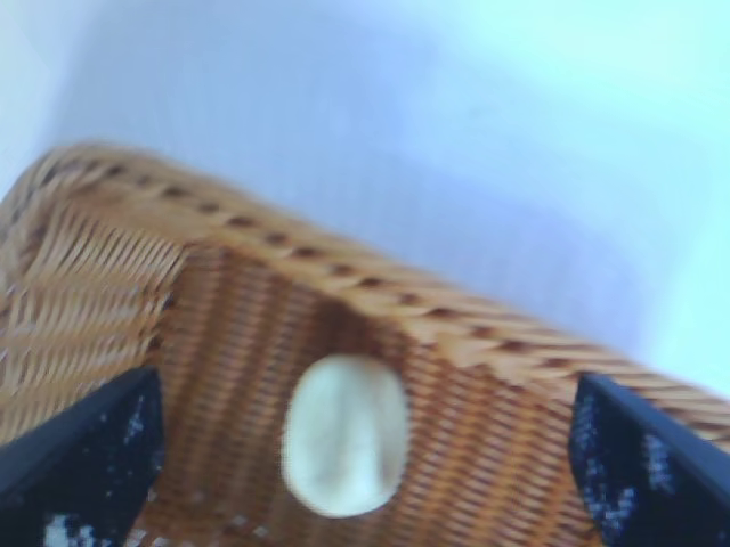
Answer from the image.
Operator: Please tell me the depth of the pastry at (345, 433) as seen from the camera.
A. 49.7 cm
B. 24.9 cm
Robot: B. 24.9 cm
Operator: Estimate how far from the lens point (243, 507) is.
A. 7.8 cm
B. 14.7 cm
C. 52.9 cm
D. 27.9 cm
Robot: D. 27.9 cm
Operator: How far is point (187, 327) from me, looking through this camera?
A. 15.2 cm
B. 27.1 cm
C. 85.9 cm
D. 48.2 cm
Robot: B. 27.1 cm
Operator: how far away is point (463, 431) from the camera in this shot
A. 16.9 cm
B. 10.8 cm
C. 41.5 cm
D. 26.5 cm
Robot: D. 26.5 cm
